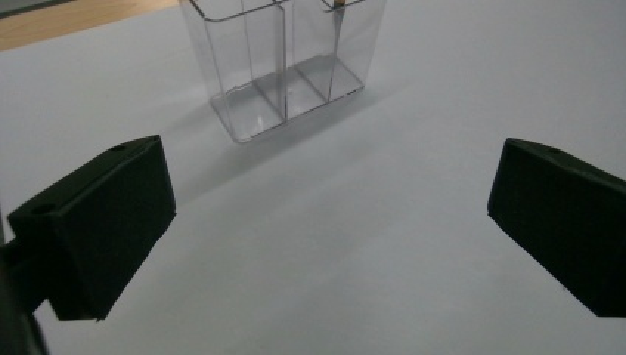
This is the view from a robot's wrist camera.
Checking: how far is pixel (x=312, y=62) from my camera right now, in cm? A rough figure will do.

22

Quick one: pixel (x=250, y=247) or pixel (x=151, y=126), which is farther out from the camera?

pixel (x=151, y=126)

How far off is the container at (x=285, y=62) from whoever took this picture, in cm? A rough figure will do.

21

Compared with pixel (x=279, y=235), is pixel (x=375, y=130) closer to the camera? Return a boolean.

false

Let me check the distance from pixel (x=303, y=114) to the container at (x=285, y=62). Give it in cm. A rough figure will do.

6

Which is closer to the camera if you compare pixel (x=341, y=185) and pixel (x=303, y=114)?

pixel (x=341, y=185)

